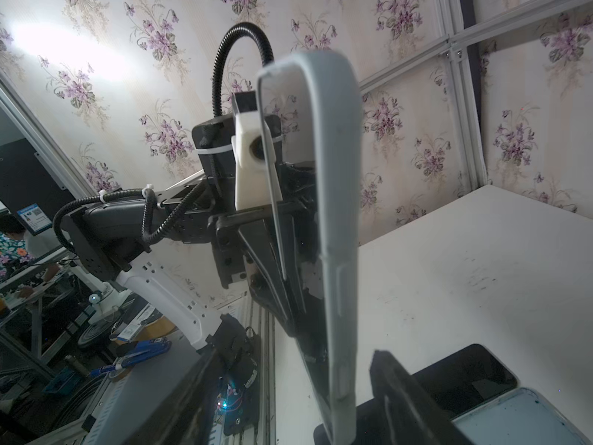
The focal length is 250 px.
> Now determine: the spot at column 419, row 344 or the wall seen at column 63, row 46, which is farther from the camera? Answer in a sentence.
The wall seen at column 63, row 46 is further.
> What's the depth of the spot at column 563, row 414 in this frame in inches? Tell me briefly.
Approximately 12.1 inches.
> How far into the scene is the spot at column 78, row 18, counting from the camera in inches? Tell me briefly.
About 21.7 inches.
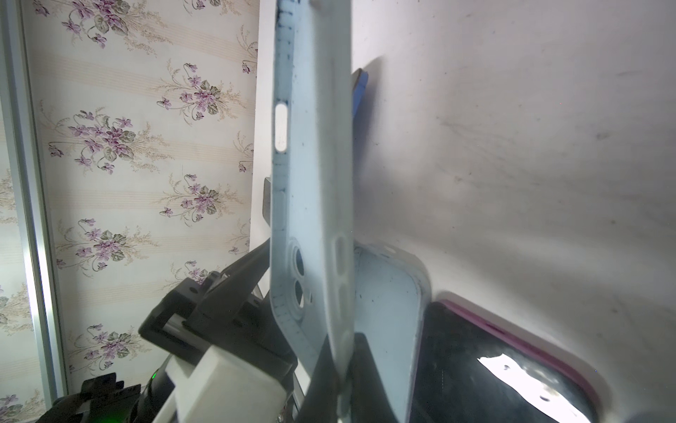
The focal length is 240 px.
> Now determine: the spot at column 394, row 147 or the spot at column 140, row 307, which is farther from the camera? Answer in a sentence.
The spot at column 140, row 307 is further.
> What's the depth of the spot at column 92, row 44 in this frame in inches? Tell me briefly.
Approximately 18.0 inches.
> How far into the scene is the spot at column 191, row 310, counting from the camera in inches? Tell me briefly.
About 6.2 inches.
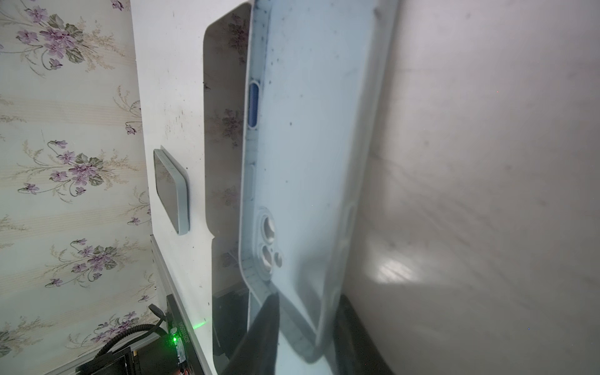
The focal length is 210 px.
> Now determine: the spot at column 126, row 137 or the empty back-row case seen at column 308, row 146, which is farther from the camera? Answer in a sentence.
The spot at column 126, row 137 is further.
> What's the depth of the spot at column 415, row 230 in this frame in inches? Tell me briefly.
Approximately 2.8 inches.
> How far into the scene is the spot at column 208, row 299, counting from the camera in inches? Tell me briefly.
About 9.9 inches.
